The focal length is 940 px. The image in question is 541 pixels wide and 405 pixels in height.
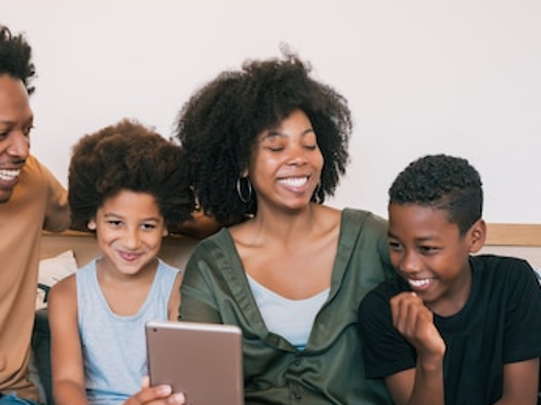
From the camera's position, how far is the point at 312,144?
193 centimetres

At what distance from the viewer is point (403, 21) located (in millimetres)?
2448

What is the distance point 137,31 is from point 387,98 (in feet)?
2.25

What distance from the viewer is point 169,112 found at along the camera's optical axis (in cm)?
251

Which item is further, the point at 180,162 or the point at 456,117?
the point at 456,117

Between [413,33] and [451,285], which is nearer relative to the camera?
[451,285]

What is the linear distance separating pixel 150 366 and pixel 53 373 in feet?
1.46

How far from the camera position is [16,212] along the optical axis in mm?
1927

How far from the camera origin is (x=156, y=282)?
1.95m

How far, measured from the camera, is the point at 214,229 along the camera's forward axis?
2.18 meters

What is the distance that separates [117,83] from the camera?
254cm

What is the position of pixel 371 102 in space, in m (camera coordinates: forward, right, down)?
(2.44, 0.26, -0.25)

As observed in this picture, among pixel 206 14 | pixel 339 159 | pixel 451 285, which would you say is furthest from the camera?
pixel 206 14

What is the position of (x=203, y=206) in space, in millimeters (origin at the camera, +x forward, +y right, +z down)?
(2112, -151, 9)

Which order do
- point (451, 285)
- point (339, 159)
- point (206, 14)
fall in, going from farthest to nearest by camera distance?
point (206, 14) → point (339, 159) → point (451, 285)

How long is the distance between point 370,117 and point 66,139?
0.82 m

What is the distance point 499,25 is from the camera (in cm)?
242

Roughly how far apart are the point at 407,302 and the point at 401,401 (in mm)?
211

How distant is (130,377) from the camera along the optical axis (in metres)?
1.88

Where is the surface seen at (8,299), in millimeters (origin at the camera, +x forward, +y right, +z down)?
(1866, -530, 197)

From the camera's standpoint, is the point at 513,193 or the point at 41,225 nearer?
the point at 41,225

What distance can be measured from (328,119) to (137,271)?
0.53 meters

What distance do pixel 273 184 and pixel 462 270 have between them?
40cm
